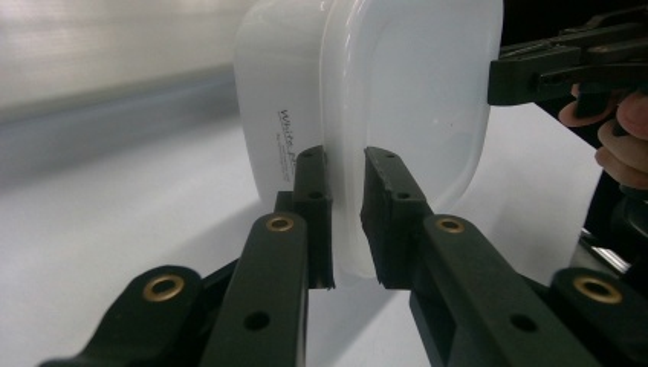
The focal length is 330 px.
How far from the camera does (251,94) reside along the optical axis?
0.147 metres

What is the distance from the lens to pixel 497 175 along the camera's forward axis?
0.328 m

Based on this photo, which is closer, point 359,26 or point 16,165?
point 359,26

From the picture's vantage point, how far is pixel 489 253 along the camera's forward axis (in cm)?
6.6

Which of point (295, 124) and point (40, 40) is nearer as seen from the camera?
point (295, 124)

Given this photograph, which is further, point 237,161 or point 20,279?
point 237,161

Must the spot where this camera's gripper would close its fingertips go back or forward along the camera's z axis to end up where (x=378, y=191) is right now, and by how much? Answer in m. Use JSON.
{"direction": "back", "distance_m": 0.020}

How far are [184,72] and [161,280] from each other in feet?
0.692

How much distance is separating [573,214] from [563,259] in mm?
75

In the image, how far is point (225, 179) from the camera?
0.211m

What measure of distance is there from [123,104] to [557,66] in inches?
9.94

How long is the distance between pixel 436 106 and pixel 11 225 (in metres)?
0.208

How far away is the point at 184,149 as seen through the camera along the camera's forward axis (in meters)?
0.213

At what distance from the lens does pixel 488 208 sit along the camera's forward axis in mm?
291

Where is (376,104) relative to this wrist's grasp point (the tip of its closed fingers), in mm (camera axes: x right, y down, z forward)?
(11, -33, 21)

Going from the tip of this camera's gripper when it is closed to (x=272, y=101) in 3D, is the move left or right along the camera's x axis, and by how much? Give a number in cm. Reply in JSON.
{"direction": "left", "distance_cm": 3.2}

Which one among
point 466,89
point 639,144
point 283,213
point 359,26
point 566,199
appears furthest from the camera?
point 566,199

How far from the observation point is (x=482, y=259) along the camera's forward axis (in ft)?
0.208

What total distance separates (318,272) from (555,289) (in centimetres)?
4.9

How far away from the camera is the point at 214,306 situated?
0.214 feet

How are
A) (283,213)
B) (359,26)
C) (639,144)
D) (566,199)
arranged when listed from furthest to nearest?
(566,199)
(639,144)
(359,26)
(283,213)

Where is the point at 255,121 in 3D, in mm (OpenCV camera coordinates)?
(-32, -29, 154)

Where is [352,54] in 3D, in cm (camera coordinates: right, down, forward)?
(0.9, -4.1, 10.4)

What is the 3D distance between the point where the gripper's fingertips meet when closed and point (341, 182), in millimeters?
7

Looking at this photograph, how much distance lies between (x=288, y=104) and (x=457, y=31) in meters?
0.085

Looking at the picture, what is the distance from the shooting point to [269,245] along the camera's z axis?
0.221 ft

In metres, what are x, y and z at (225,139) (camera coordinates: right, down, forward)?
(-0.069, -0.030, 0.230)
